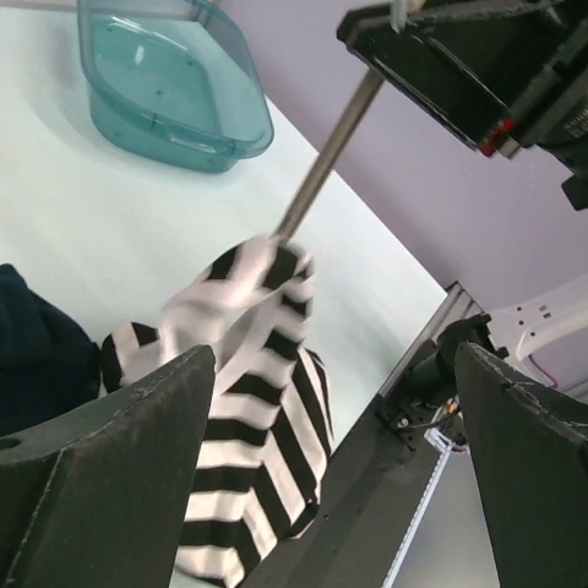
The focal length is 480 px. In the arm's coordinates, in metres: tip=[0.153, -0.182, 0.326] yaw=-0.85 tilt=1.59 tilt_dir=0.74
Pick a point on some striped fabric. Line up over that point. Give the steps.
Striped fabric: pixel (257, 507)
Where the gripper would land: (87, 560)
Error right in the image ≈ 0.121 m
Error up in the image ≈ 0.051 m
Image right, in the arm's axes = (cos(yaw), sin(yaw)) = (cos(-0.85), sin(-0.85)) = (0.660, -0.751)
Image up, in the arm's axes = (-sin(yaw), cos(yaw)) = (0.751, 0.660)
Move = error right × image right + error up × image up = 0.121 × (0.660, -0.751) + 0.051 × (0.751, 0.660) = (0.118, -0.057) m
Target = tip + move = (0.153, -0.182) + (0.118, -0.057) = (0.271, -0.239) m
Distance to move = √(0.118² + (-0.057)²) = 0.131 m
Lined up to begin with (within 0.02 m)? 0.131 ≥ 0.02, so no
